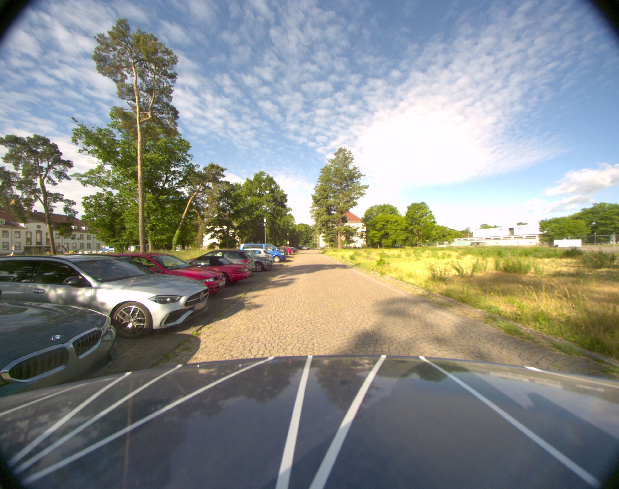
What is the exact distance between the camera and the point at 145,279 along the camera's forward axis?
17.5 ft

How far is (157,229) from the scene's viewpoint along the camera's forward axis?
42055mm

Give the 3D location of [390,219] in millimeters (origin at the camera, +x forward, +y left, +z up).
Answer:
(64620, -23699, 8239)

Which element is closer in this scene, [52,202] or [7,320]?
[7,320]

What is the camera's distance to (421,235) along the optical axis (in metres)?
52.7

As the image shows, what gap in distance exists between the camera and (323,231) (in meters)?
63.0

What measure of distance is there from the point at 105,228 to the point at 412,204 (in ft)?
257

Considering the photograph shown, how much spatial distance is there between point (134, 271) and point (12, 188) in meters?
55.0

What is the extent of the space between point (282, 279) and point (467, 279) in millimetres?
8471

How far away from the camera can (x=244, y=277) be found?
8753mm

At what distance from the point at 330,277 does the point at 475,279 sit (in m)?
6.29

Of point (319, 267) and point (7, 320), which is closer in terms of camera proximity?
point (7, 320)

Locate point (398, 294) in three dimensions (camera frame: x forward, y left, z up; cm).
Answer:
(747, -302, -162)

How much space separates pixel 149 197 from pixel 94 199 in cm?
3499

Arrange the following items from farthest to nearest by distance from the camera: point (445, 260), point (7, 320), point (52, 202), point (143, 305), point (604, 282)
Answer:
point (52, 202) > point (445, 260) > point (604, 282) > point (143, 305) > point (7, 320)

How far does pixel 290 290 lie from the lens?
828 cm

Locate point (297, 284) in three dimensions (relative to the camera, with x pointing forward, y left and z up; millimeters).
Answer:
(9585, 564, -1642)

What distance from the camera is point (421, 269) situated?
43.8ft

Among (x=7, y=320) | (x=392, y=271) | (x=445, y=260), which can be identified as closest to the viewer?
(x=7, y=320)

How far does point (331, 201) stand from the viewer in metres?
61.1

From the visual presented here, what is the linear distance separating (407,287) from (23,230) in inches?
4741

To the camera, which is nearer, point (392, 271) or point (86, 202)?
point (392, 271)

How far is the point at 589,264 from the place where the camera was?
1061 centimetres
